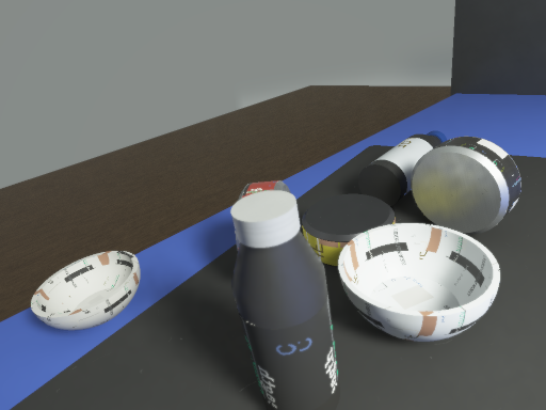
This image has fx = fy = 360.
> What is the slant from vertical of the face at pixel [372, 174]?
~0 degrees.
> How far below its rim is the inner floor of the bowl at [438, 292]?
~38 millimeters.
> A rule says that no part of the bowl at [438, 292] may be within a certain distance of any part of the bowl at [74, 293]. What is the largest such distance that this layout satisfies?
~174 millimeters.
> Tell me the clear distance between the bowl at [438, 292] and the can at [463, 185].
~55 millimeters.
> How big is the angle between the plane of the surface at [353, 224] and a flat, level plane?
~0 degrees.
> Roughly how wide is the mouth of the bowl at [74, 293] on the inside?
~80 millimeters.
